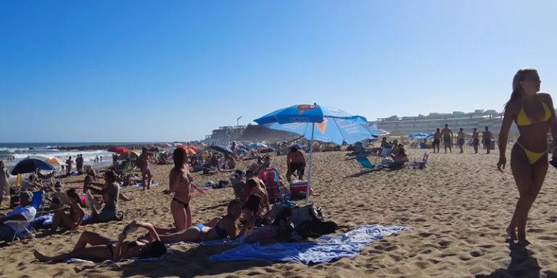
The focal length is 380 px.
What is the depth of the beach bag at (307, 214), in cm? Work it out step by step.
Endpoints: (290, 217), (322, 210)
Actual size ~ 37.3 cm
Apparent size = sqrt((322 - 290)**2 + (217 - 210)**2) = 33 px
Depth = focal length * actual size / apparent size = 380 * 37.3 / 33 = 429.5 cm
